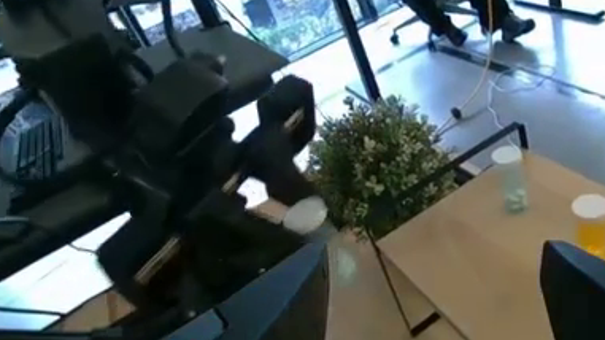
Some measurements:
Input: So which is further, the spot at pixel (564,3) or the spot at pixel (248,77)?
Output: The spot at pixel (564,3).
Input: How far back from the lens is the spot at pixel (213,151)? A rough figure will do. Write numbers in words.
Output: Thirteen inches.
Input: the spot at pixel (302,223) further than 20 inches from cam
(Y/N)
Output: N.
Input: Can you tell me whether the spot at pixel (75,277) or the spot at pixel (574,227) is closer to the camera?
Output: The spot at pixel (574,227).
Input: Distance of the spot at pixel (37,293) from the lens? A rough figure will do. Write numbers in words.
Output: Thirty-eight inches.
